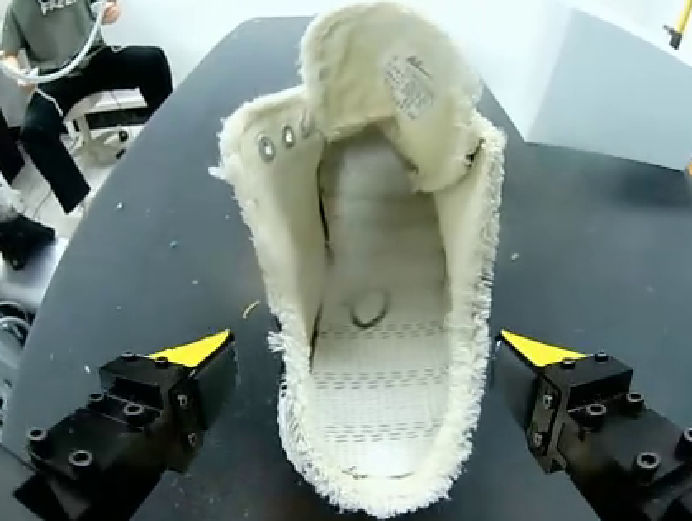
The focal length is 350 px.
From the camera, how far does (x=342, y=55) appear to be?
121 millimetres

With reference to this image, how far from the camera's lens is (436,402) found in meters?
0.140

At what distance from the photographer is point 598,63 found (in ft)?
0.685

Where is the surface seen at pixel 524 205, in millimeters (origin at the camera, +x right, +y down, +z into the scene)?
(133, -38, 235)

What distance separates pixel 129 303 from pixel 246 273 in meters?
0.074

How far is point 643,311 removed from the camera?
0.579ft

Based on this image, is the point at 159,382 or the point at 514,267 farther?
the point at 514,267

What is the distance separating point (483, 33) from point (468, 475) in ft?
1.514

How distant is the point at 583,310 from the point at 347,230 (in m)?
0.158

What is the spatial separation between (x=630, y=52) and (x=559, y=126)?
0.358 feet

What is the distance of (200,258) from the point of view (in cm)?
19.5

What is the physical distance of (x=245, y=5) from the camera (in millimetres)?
1146

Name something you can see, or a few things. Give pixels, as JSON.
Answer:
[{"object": "shoe", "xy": [375, 156]}]

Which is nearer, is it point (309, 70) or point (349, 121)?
point (309, 70)

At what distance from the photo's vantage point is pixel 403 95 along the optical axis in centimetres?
14.0

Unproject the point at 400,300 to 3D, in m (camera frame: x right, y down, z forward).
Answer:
(0.027, 0.020, 0.174)

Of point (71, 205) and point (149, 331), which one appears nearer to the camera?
point (149, 331)

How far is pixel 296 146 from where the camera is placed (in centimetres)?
14.4
